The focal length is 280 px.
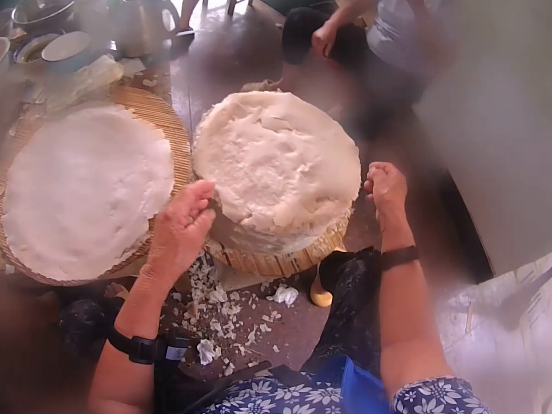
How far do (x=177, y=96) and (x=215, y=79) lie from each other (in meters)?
0.242

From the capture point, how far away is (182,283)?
2.745 ft

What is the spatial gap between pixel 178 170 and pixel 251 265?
0.904 feet

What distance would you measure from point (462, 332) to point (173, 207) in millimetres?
1260

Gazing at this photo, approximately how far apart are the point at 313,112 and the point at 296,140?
10.4 cm

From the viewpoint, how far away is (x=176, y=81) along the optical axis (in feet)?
3.915

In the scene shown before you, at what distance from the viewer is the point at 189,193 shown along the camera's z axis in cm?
34.4

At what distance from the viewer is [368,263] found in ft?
1.458

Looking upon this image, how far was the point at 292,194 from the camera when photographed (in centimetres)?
55.4

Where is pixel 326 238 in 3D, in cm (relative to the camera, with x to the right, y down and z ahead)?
(12.7, 7.9, 70.2)

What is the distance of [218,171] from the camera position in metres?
0.537

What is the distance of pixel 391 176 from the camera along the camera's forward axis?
0.472 m

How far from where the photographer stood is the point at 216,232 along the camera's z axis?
2.108ft

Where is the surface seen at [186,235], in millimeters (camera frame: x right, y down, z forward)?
(-105, 35, 322)

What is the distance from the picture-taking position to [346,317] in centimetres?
47.9

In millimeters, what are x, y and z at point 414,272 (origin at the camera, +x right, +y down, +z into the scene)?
(205, 102, 381)

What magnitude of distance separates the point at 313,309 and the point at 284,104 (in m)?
0.643

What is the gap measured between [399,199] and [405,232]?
0.067 meters
